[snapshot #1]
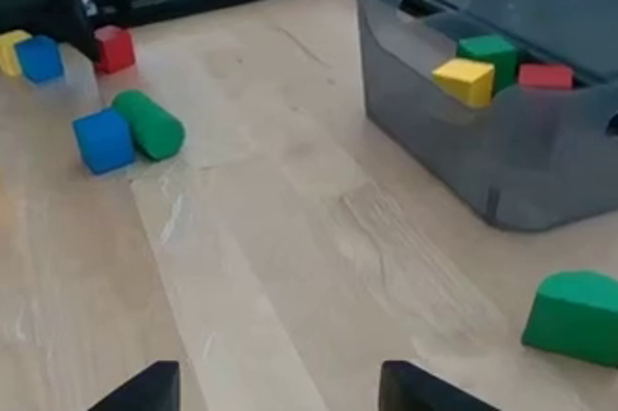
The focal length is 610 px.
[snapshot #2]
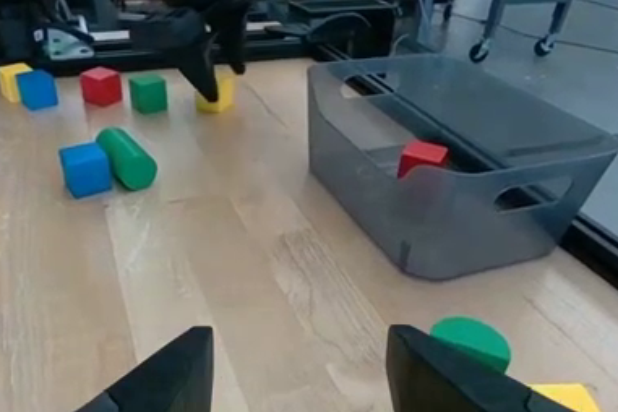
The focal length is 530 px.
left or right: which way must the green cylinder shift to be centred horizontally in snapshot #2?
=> right
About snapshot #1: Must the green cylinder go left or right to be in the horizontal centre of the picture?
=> right
